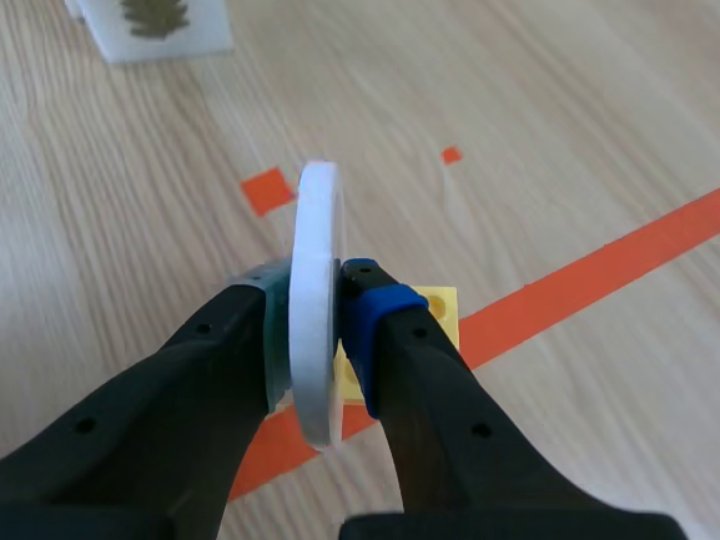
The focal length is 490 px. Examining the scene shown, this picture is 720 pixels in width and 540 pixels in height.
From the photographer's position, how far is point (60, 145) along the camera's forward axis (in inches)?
8.80

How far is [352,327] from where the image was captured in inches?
4.33

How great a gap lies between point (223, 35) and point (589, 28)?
0.706 feet

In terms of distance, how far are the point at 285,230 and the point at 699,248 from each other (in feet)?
0.641

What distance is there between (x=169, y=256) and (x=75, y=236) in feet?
0.133

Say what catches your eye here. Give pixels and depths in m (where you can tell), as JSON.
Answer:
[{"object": "white disc", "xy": [320, 215], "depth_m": 0.100}, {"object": "small yellow block", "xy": [434, 306]}]

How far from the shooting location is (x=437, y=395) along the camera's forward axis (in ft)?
0.241

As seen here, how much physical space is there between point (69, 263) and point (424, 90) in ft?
0.614

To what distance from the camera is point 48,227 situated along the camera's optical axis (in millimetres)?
206

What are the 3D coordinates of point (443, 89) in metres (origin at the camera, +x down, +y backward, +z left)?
(-0.097, -0.257, -0.045)

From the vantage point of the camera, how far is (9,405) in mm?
175

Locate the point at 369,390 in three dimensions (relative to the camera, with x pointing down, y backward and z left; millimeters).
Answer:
(26, -107, -2)

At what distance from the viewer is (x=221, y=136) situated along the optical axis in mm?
233

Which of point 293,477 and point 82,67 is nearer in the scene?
point 293,477

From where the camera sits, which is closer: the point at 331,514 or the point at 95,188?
the point at 331,514

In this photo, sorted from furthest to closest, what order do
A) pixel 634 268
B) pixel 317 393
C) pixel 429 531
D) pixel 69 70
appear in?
pixel 69 70, pixel 634 268, pixel 317 393, pixel 429 531

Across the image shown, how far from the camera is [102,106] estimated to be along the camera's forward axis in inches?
9.25

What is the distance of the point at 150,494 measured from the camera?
66 millimetres
